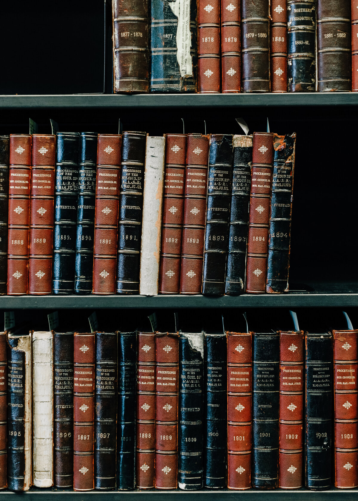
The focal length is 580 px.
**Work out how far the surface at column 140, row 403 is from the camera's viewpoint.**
approx. 0.880 m

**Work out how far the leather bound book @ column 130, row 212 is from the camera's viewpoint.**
approx. 0.865 m

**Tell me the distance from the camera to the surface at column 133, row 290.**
approx. 0.873 m

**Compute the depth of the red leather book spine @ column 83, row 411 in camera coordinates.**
approx. 0.873 m

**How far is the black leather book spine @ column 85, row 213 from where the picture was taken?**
approx. 0.871 m

